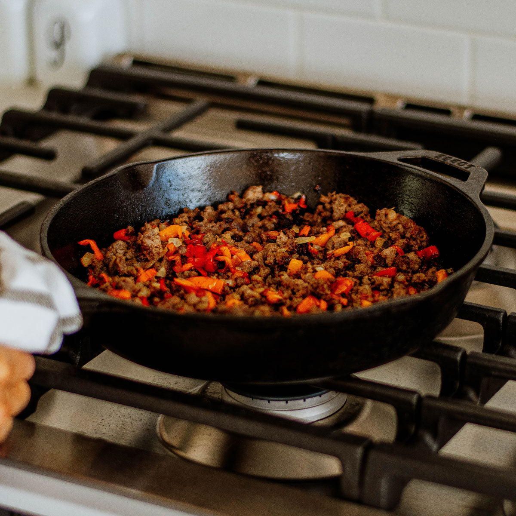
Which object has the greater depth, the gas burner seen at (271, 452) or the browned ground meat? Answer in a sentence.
The more distant is the browned ground meat.
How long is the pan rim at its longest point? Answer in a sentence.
I'd guess 9.1 inches.
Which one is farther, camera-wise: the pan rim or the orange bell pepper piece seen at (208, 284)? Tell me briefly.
Probably the orange bell pepper piece.
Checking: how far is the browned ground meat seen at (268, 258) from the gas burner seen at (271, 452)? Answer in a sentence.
My estimate is 5.8 inches.
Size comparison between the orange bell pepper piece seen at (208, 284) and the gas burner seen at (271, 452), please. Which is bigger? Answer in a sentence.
I think the gas burner.
